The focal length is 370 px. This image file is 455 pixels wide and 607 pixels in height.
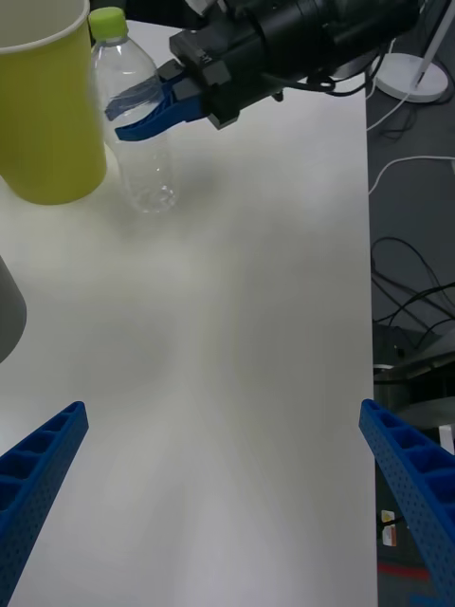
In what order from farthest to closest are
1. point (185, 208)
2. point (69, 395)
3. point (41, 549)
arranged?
point (185, 208) → point (69, 395) → point (41, 549)

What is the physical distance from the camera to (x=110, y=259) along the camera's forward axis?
0.508 meters

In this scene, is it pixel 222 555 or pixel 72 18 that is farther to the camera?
pixel 72 18

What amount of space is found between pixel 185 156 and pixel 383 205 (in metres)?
1.330

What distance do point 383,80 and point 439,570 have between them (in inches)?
96.14

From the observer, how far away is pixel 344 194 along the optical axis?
0.585 m

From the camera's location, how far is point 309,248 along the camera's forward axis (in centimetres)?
52.5

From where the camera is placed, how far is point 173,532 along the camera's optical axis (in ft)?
1.159

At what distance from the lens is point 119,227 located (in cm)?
53.7

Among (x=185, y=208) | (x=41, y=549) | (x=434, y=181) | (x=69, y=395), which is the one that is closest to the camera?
(x=41, y=549)

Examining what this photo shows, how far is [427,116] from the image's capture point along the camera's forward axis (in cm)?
198.0

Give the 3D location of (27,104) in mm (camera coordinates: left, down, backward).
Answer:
(221, -224, -412)

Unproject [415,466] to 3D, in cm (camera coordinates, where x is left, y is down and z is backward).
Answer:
(-6.3, 5.3, -12.2)

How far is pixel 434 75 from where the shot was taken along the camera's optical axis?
2.076 m

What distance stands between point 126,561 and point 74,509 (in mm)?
69

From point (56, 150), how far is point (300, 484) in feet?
1.629

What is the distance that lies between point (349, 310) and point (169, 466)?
0.286 m

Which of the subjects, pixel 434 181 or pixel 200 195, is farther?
pixel 434 181

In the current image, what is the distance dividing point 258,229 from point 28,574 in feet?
1.535

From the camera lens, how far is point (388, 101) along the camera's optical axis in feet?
6.531

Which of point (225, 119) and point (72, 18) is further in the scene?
point (72, 18)

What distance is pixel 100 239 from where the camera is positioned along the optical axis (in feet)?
1.726

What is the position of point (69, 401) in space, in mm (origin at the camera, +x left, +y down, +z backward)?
(173, 106, -409)
